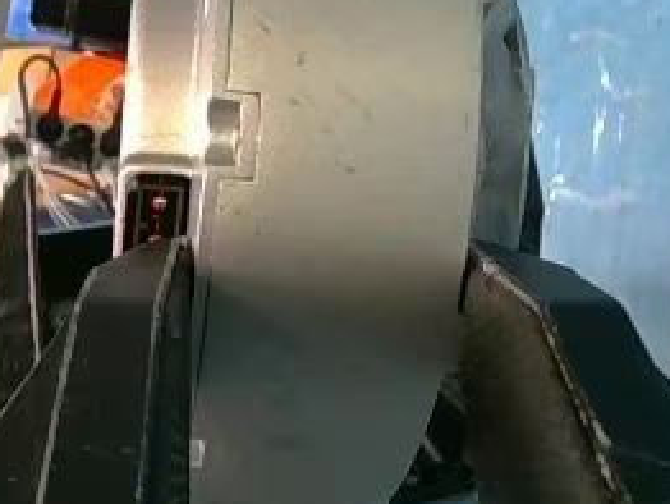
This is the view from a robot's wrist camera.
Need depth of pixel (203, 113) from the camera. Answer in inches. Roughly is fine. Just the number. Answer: 3
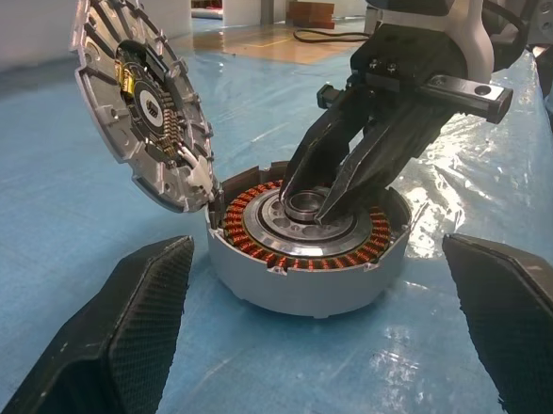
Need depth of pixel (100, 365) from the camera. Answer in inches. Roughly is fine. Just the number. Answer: 2
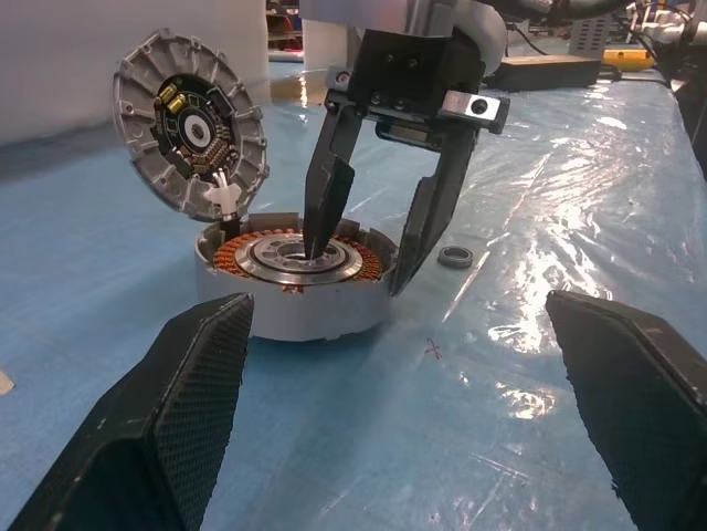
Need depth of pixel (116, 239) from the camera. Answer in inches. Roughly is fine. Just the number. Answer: 13
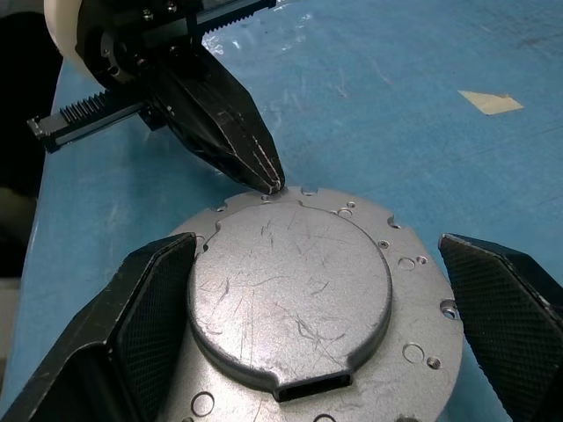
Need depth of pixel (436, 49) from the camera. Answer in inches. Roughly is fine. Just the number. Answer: 10
